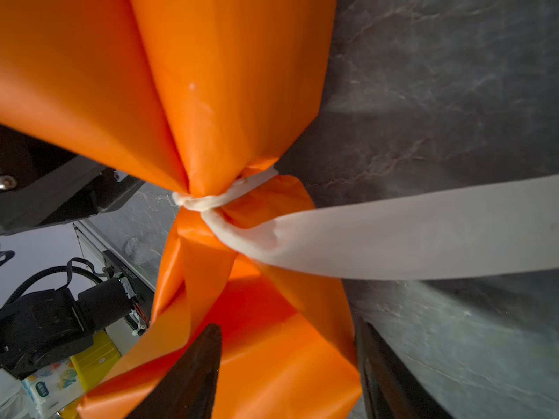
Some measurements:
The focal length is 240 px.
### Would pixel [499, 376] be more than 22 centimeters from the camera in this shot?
no

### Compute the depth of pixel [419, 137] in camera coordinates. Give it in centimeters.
Roughly 9.3 centimeters.

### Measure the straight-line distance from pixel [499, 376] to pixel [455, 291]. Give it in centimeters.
3.9 centimeters or so.

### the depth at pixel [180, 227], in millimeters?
Estimated at 105 millimeters.

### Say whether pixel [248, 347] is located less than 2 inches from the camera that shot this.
no

